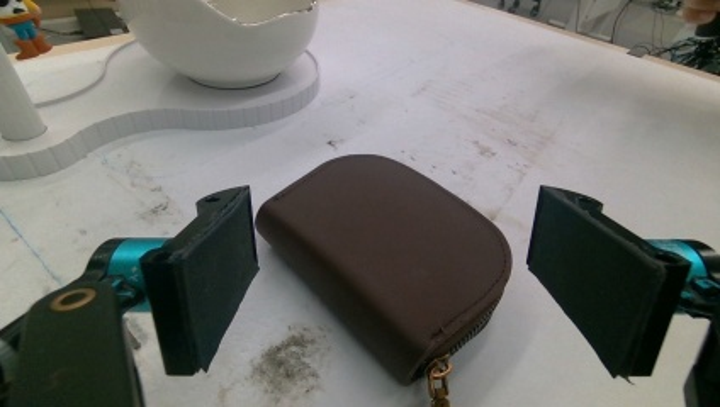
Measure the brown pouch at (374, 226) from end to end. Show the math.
Real size ≈ 11.1 cm
Opposite edges: (319, 166), (474, 335)
Size in pixels = √((474 − 319)² + (335 − 166)²) = 229 px
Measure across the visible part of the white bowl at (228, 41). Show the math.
Real size ≈ 11.0 cm
Opposite edges: (141, 44), (306, 44)
Size in pixels = 306 − 141 = 165 px
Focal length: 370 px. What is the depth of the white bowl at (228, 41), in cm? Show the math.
Distance = focal length × real size / size in pixels = 370 × 11.0 / 165 = 24.7 cm
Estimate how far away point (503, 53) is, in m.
0.471
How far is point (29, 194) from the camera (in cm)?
19.5
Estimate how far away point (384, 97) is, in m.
0.332
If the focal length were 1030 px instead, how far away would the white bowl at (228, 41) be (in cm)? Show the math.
Distance = focal length × real size / size in pixels = 1030 × 11.0 / 165 = 68.7 cm
